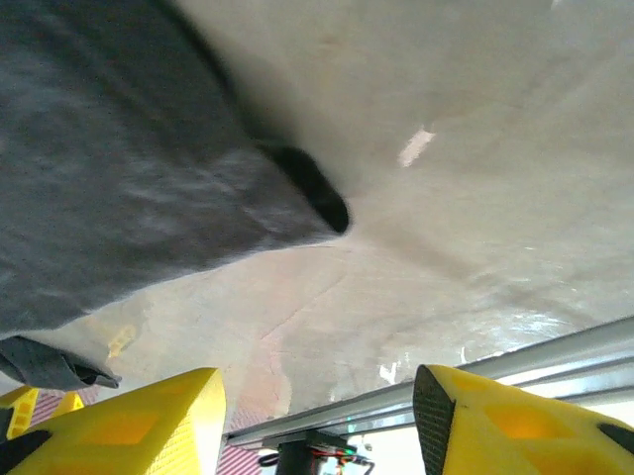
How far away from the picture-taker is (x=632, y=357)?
15.9 cm

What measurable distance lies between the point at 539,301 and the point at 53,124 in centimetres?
16.7

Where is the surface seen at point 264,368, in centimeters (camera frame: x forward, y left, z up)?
(27.5, 3.4, -9.2)

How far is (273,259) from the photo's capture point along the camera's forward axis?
5.96 inches

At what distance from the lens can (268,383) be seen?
0.307 m

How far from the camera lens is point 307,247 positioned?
0.458 feet

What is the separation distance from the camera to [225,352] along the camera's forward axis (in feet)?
0.859

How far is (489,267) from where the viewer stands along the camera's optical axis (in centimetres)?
12.9

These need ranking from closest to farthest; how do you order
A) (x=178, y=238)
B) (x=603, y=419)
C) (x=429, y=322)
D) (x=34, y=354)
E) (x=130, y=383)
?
(x=603, y=419) → (x=178, y=238) → (x=429, y=322) → (x=34, y=354) → (x=130, y=383)

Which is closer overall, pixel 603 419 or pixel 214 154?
pixel 603 419

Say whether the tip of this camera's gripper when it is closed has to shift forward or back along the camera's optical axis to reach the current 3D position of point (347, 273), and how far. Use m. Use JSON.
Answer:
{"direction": "forward", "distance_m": 0.056}

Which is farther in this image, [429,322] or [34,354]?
[34,354]

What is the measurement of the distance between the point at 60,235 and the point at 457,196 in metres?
0.155

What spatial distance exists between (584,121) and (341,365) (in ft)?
0.628

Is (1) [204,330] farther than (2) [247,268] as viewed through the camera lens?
Yes

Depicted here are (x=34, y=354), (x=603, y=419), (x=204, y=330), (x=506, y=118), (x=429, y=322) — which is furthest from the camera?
(x=34, y=354)

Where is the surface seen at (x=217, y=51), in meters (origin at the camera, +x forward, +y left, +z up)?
(0.084, 0.021, 0.041)

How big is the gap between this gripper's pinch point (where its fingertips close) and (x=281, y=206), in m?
0.046

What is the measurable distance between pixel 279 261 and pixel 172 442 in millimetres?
93

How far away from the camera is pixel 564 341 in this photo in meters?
0.160

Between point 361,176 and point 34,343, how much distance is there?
0.364 metres

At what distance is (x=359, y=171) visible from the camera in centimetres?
10.5

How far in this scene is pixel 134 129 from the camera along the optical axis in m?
0.100

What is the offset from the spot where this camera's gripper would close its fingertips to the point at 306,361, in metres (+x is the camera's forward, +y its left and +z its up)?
(0.152, 0.005, -0.042)

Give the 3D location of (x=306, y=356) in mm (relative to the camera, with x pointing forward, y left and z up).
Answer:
(236, 4, -72)

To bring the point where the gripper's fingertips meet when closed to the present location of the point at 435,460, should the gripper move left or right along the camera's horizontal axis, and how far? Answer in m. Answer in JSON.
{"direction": "right", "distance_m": 0.023}

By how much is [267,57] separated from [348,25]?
0.019m
